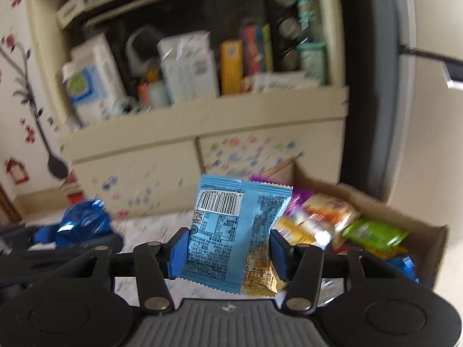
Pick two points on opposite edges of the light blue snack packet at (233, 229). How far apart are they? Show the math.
Actual size ≈ 6.7 cm
Edge pixels: (218, 289), (246, 180)
Size in the image = √((246 - 218)² + (289 - 180)²) = 113 px
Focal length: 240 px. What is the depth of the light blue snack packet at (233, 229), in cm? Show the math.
Depth = focal length × actual size / size in the image = 240 × 6.7 / 113 = 14.2 cm
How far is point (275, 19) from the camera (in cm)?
36.2
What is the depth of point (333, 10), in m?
0.29
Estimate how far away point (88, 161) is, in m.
0.40
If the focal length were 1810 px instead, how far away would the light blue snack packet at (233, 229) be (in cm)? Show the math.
Depth = focal length × actual size / size in the image = 1810 × 6.7 / 113 = 107.3 cm
